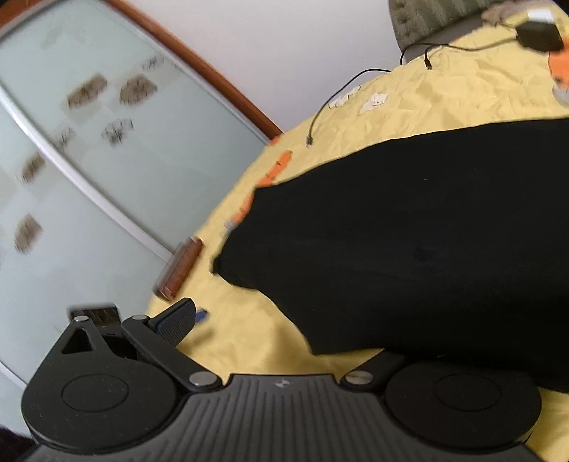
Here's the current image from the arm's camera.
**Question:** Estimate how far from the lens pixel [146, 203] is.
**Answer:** 96.3cm

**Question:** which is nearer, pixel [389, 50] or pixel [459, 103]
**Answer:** pixel [459, 103]

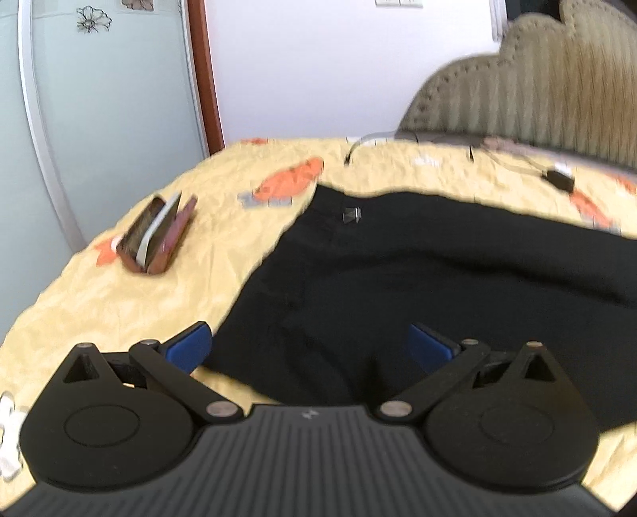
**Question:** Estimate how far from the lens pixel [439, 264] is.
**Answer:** 27.5cm

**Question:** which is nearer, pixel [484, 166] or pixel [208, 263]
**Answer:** pixel [208, 263]

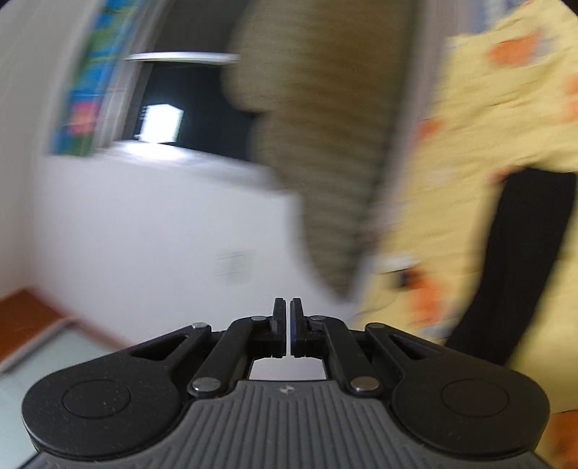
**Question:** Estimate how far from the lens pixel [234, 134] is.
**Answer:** 119.5cm

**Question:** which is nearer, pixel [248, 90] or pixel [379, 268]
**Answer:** pixel [379, 268]

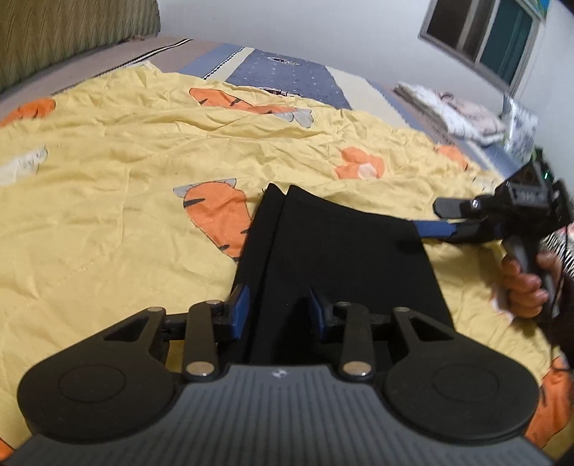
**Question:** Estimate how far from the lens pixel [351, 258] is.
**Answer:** 19.6cm

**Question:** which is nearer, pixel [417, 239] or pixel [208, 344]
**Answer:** pixel [208, 344]

